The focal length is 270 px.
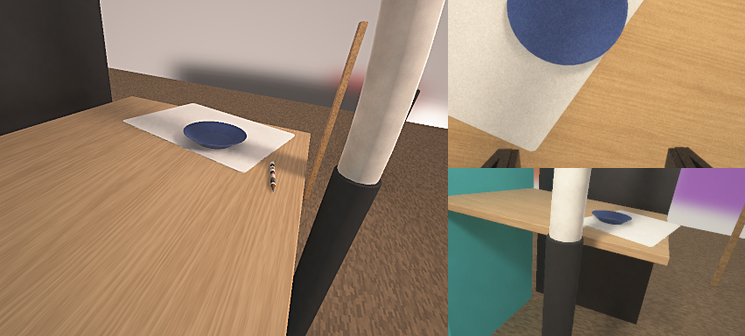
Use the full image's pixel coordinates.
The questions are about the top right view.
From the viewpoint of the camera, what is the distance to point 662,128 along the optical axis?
482mm

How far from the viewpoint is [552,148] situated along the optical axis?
0.487 m

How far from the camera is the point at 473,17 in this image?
0.359 meters

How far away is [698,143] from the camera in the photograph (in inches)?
19.88

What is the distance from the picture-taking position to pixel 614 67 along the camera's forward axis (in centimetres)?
41.8

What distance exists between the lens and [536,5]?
0.355m

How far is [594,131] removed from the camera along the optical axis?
0.475 m

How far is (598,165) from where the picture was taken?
0.515 m

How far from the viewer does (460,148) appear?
473 millimetres

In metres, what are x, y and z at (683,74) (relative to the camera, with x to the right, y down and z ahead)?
(0.133, -0.016, 0.433)
